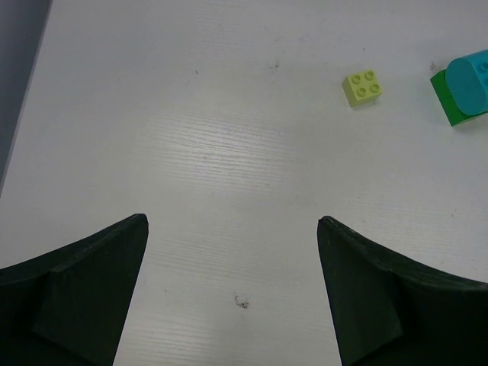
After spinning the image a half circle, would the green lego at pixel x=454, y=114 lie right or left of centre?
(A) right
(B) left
(B)
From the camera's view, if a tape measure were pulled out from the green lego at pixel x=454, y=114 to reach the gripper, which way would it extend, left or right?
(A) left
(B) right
(A)
